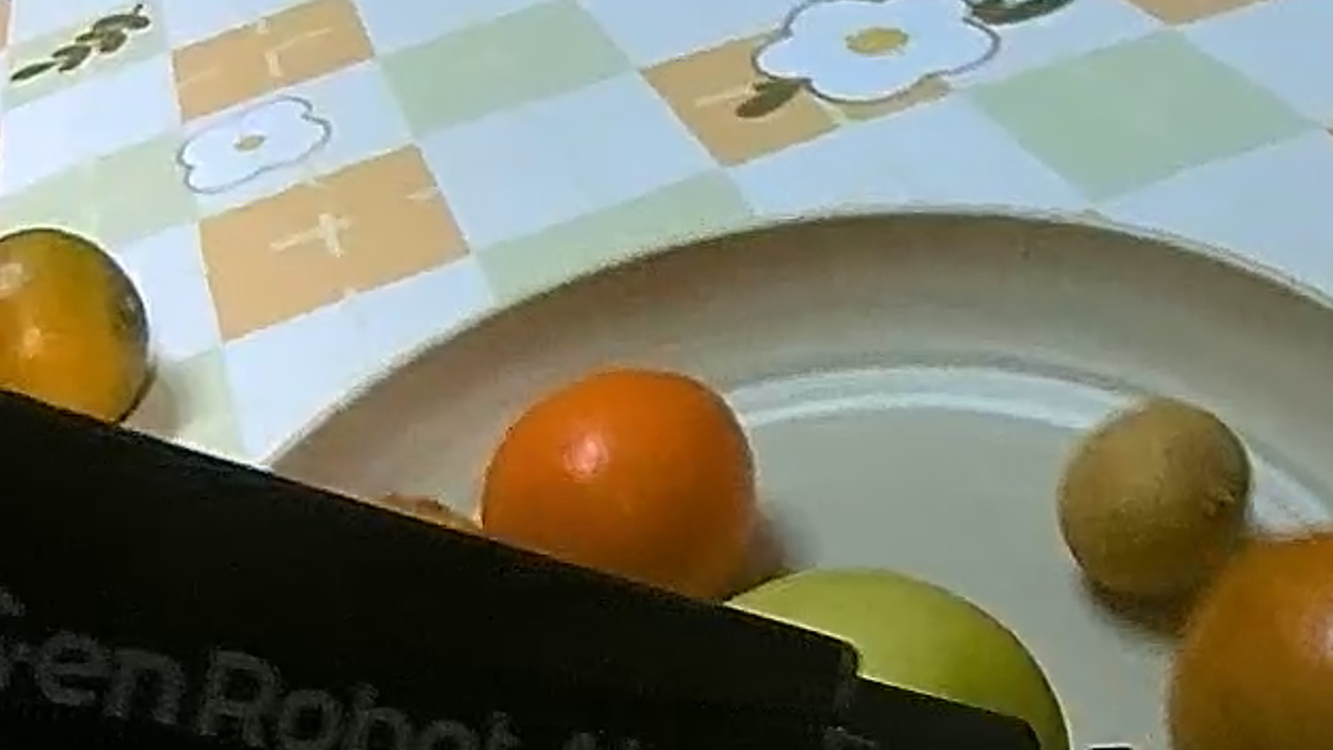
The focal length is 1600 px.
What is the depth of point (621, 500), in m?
0.209
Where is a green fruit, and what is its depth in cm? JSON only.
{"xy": [908, 634], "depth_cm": 14.5}
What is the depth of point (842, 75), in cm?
35.7
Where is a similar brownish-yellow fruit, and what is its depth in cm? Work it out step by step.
Location: (1155, 479)
Edges: (1138, 599), (1166, 399)
Size in pixels = √((1166 - 1138)² + (599 - 399)²) = 202 px
True size ≈ 2.7 cm
Distance from the camera = focal length · true size / size in pixels = 1600 · 2.7 / 202 = 21.4 cm
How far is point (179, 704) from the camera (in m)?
0.066
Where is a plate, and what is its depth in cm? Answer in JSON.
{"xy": [919, 364], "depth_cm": 25.6}
